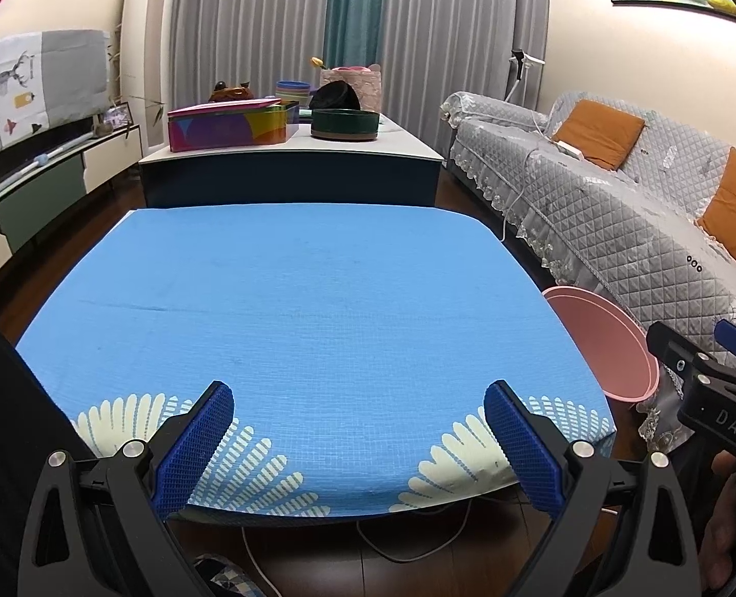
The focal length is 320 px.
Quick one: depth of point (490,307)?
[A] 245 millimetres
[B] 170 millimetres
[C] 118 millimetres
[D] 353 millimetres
D
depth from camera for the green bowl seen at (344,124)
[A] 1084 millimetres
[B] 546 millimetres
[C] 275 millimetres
B
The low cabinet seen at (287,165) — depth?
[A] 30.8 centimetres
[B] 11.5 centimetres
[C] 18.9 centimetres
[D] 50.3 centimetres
D
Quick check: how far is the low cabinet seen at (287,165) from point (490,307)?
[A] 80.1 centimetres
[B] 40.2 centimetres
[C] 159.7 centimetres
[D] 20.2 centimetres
B
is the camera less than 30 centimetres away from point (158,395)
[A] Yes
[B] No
A
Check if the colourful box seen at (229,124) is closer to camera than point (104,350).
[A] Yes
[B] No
B
